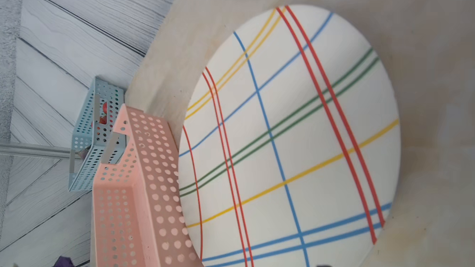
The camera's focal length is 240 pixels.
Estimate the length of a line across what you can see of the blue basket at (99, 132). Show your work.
Physical size: about 31.8 cm
Edge pixels: (71, 191), (110, 84)
Size in pixels = sqrt((110 - 71)^2 + (191 - 84)^2) = 114 px
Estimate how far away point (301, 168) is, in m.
0.208
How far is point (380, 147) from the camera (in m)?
0.158
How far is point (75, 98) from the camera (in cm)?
68.8
